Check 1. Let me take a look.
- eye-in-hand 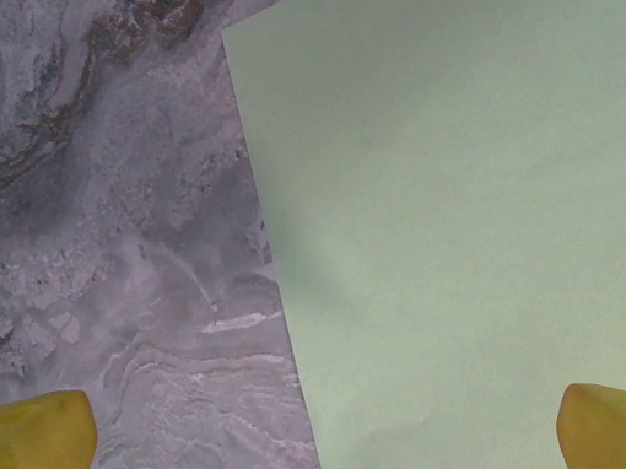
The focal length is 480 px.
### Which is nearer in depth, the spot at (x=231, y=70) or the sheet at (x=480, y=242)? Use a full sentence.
Measured from the camera, the closer of the spot at (x=231, y=70) and the sheet at (x=480, y=242) is the sheet at (x=480, y=242).

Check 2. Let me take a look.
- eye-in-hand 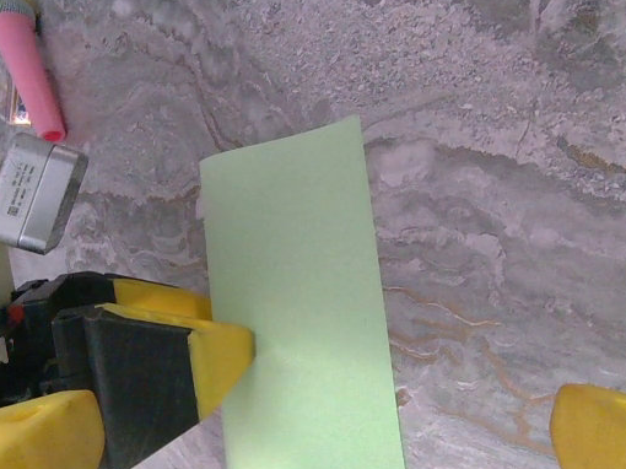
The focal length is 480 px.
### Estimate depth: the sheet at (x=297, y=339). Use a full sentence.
From where the picture was taken, the sheet at (x=297, y=339) is about 8.7 in away.

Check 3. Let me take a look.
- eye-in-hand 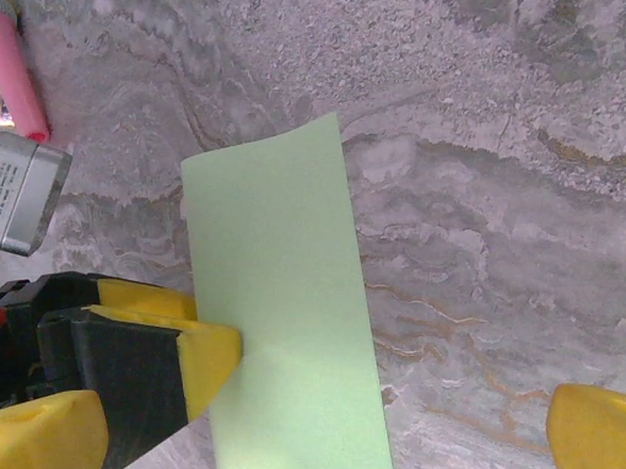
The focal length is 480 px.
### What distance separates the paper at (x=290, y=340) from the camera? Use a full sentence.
The paper at (x=290, y=340) appears at a camera distance of 8.5 in.

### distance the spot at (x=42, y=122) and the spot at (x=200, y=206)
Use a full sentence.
The spot at (x=42, y=122) and the spot at (x=200, y=206) sit about 9.6 in from each other.

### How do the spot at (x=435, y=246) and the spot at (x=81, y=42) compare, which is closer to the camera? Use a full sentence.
Of the spot at (x=435, y=246) and the spot at (x=81, y=42), the shallower in depth is the spot at (x=435, y=246).

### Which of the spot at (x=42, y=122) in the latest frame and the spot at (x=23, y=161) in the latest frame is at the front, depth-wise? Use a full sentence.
Of the spot at (x=42, y=122) in the latest frame and the spot at (x=23, y=161) in the latest frame, the one in front from the camera's view is the spot at (x=23, y=161) in the latest frame.

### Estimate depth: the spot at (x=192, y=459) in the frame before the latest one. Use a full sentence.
The spot at (x=192, y=459) in the frame before the latest one lies at roughly 11.4 in from the camera.

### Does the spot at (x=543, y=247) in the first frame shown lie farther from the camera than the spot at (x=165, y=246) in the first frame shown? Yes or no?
no

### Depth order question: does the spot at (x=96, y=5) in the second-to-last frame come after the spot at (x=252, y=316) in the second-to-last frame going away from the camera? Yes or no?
yes

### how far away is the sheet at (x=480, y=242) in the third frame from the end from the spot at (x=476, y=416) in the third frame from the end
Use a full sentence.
The sheet at (x=480, y=242) in the third frame from the end lies at a distance from the spot at (x=476, y=416) in the third frame from the end of about 1.8 in.

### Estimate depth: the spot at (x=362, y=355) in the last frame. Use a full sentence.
The distance from the camera to the spot at (x=362, y=355) in the last frame is 7.4 in.

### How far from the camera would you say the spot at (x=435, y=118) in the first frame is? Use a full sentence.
The spot at (x=435, y=118) in the first frame has a depth from the camera of 4.7 in.

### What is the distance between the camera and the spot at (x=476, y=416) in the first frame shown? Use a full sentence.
From the lens, the spot at (x=476, y=416) in the first frame shown is about 4.8 in away.

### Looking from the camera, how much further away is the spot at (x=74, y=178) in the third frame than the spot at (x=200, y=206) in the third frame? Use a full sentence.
The additional distance from the camera to the spot at (x=74, y=178) in the third frame, beyond the spot at (x=200, y=206) in the third frame, is 4.9 in.

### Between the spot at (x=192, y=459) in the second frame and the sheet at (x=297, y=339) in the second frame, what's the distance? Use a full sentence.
Taking depth into account, the spot at (x=192, y=459) in the second frame and the sheet at (x=297, y=339) in the second frame are 5.0 in apart.

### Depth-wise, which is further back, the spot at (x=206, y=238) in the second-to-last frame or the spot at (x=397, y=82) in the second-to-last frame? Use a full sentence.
From the camera's viewpoint, the farther of the spot at (x=206, y=238) in the second-to-last frame and the spot at (x=397, y=82) in the second-to-last frame is the spot at (x=206, y=238) in the second-to-last frame.

